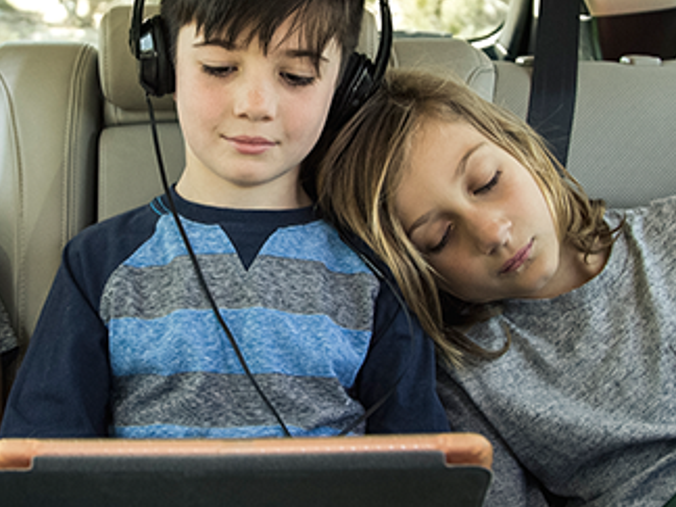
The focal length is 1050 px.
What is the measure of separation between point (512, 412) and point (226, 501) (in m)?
0.61

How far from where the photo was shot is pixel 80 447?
68 cm

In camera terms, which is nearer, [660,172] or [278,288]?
[278,288]

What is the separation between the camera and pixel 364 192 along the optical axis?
1.21m

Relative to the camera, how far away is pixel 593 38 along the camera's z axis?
8.23ft

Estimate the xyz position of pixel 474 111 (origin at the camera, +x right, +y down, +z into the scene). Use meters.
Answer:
(0.17, -0.18, 1.35)

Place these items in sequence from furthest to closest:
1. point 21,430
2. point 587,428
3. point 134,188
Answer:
point 134,188 > point 587,428 > point 21,430

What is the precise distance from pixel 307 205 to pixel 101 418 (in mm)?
352

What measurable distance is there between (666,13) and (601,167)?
0.93 metres

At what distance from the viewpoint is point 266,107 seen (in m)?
1.08

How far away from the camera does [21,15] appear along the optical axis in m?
2.67

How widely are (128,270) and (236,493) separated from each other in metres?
0.50

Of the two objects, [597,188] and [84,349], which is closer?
[84,349]

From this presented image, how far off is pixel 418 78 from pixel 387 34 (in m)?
0.15

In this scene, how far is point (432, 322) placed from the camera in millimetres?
1219

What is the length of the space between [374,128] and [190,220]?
25cm

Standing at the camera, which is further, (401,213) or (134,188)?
(134,188)

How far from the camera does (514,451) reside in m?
1.28

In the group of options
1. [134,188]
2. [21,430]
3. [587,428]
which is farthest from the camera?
[134,188]

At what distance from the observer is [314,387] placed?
1.12m

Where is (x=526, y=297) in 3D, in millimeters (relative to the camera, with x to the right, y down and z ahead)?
(233, 55, 1349)

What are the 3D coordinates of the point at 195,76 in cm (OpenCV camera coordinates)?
(-15, -19, 112)

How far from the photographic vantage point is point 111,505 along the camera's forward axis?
2.32 ft
